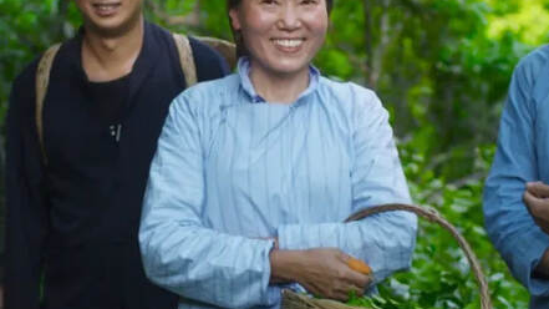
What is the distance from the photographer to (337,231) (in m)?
3.19

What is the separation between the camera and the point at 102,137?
4.13 meters

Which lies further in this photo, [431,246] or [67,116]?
[431,246]

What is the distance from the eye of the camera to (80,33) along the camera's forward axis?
4348 mm

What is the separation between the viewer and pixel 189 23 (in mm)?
11249

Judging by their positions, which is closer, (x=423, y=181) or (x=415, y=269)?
(x=415, y=269)

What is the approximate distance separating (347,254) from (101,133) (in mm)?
1255

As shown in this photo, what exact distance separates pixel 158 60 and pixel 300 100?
93 centimetres

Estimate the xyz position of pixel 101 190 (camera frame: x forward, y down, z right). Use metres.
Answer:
(4.10, 0.10, -0.51)

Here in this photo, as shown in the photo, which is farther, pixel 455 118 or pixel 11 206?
pixel 455 118

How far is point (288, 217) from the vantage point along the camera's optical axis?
3.33 m

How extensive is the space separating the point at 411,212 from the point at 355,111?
0.33m

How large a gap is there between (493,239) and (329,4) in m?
0.72

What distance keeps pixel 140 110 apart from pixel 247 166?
895 millimetres

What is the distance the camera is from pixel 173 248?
126 inches

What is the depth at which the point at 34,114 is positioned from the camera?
13.9 feet

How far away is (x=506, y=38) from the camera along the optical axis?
33.7 ft

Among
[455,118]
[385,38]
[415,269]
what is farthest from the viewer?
[455,118]

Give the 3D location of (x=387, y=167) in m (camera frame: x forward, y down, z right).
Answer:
(3.36, 0.03, 0.27)

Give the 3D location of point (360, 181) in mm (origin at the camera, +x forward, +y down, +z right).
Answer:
(3365, 64, 206)

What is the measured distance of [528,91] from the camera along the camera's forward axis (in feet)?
11.5

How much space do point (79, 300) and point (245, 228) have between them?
96cm

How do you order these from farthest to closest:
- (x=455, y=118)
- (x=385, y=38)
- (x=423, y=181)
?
(x=455, y=118) → (x=385, y=38) → (x=423, y=181)
